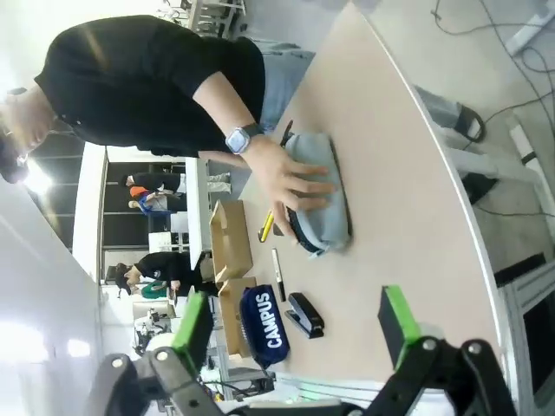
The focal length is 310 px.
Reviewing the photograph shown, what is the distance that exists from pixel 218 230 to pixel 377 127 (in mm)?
840

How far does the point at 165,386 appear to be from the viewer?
86 mm

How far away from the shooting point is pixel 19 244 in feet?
7.160

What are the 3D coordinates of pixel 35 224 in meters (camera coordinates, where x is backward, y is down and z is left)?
(-2.590, 0.127, 2.564)

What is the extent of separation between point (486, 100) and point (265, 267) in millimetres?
995

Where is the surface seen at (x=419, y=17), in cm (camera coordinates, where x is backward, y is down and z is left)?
(-115.7, -91.2, -65.8)

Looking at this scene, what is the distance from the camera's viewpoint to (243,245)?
3.210ft

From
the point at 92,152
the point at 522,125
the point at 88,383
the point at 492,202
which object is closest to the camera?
the point at 522,125

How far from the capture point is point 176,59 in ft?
1.831

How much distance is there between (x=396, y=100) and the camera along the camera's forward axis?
1.271 ft

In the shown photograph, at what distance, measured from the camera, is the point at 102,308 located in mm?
5268

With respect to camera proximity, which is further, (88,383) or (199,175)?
(88,383)

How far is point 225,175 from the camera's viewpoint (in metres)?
4.873

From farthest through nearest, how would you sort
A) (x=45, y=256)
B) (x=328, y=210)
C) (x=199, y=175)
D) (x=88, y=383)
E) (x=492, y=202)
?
(x=88, y=383) → (x=45, y=256) → (x=199, y=175) → (x=492, y=202) → (x=328, y=210)

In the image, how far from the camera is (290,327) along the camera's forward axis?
71.3cm

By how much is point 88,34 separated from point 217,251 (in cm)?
83.2

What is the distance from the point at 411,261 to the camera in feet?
1.222

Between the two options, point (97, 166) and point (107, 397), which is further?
point (97, 166)

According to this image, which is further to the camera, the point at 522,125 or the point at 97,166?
the point at 97,166

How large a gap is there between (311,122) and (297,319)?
0.405 m

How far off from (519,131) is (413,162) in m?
0.805

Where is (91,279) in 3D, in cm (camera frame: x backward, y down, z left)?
(-491.1, 121.7, 341.3)

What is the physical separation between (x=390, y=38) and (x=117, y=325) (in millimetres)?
6152
